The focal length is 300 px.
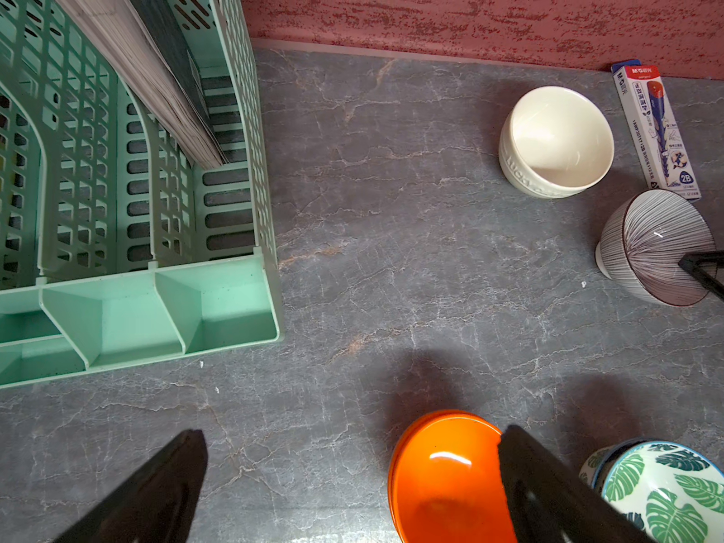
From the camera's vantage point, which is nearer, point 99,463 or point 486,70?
point 99,463

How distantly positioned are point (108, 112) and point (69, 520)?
1.240 ft

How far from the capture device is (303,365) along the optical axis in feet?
1.02

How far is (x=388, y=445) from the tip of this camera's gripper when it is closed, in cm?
23.8

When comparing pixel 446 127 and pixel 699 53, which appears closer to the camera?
pixel 446 127

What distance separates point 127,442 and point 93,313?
11.8 cm

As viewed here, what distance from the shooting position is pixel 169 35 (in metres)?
0.26

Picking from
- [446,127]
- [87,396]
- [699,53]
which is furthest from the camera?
[699,53]

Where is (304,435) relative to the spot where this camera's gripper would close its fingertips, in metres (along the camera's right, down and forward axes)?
(-0.053, 0.101, 0.202)

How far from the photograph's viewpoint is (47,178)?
0.23 m

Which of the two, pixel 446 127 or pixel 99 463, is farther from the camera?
pixel 446 127

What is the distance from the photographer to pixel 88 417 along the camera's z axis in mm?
280

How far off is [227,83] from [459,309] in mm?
373

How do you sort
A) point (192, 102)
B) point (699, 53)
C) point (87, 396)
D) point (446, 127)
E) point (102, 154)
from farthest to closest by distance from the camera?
point (699, 53), point (446, 127), point (102, 154), point (87, 396), point (192, 102)

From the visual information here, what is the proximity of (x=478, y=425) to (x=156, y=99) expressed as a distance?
14.09 inches

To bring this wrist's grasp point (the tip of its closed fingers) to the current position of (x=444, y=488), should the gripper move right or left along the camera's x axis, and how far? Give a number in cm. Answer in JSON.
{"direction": "right", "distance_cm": 7.7}

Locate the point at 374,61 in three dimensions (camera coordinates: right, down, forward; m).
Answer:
(0.015, -0.258, 0.397)

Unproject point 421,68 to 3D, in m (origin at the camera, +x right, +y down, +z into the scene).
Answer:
(0.077, -0.251, 0.402)

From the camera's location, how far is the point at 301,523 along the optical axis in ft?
0.93

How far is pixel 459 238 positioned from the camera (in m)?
0.36

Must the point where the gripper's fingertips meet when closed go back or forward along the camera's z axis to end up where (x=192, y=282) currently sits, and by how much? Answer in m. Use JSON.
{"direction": "forward", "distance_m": 0.176}

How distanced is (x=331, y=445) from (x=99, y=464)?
21.4cm

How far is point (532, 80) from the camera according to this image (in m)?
0.42

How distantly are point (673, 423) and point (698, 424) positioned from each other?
2.9cm

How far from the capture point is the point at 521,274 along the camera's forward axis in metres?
0.36

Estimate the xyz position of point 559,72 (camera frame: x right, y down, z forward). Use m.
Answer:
(0.270, -0.255, 0.425)

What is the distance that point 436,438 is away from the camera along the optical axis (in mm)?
265
